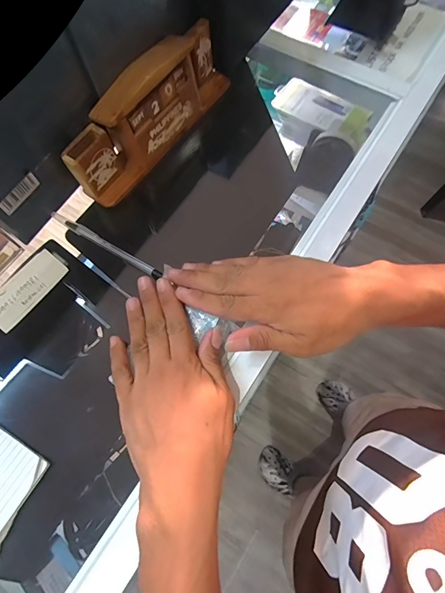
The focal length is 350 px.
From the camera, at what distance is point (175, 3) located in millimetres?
392

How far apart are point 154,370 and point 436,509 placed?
0.758ft

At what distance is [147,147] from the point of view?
15.72 inches

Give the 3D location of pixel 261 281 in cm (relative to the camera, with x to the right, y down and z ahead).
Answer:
(3.5, -1.4, 31.6)

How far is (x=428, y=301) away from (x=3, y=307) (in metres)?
0.405

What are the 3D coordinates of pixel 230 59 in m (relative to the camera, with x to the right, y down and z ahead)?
(0.011, -0.332, 0.492)

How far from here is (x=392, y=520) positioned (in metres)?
0.265

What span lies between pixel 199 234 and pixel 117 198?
0.328 m

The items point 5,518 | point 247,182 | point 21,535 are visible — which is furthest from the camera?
point 247,182

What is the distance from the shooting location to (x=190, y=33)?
0.402m

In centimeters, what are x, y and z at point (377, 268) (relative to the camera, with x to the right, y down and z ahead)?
(13.9, -2.6, 31.6)

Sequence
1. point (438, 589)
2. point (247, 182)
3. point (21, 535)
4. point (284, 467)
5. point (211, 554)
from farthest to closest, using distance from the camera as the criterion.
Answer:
1. point (284, 467)
2. point (247, 182)
3. point (21, 535)
4. point (211, 554)
5. point (438, 589)

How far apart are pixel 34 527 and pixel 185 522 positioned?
1.244ft

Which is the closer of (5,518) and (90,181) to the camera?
(5,518)

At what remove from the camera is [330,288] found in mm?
308

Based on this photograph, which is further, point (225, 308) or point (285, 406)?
point (285, 406)

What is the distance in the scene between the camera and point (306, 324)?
298mm

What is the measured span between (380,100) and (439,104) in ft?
5.949

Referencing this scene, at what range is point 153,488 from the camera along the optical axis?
0.816 feet

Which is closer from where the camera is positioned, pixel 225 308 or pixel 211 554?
pixel 211 554

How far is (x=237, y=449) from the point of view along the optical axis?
4.075 ft

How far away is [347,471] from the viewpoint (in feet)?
1.232

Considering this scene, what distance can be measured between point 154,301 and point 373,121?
0.410 metres
